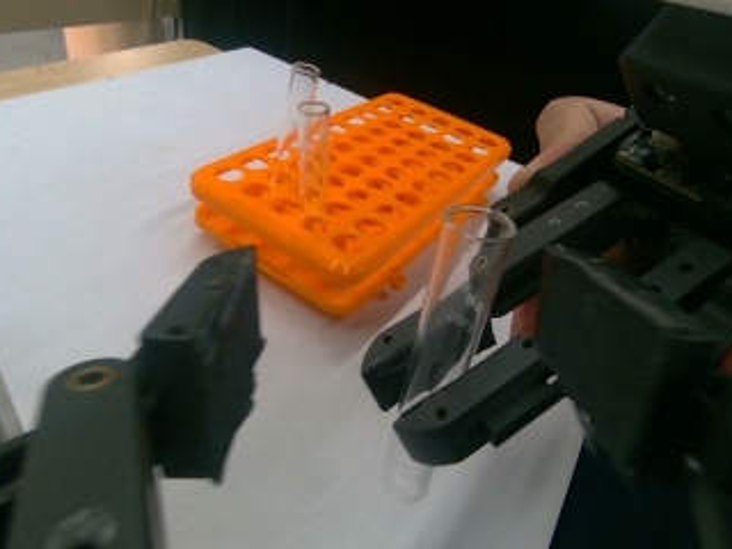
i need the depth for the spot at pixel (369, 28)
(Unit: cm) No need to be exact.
~118cm
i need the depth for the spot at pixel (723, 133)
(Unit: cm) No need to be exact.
~12cm
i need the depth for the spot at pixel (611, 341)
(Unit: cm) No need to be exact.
~8cm
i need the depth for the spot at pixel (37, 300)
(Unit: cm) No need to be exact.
~26cm
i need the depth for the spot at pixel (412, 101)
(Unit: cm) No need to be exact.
~44cm
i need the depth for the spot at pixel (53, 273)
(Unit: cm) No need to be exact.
~27cm
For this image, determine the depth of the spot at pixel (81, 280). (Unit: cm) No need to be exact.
~27cm
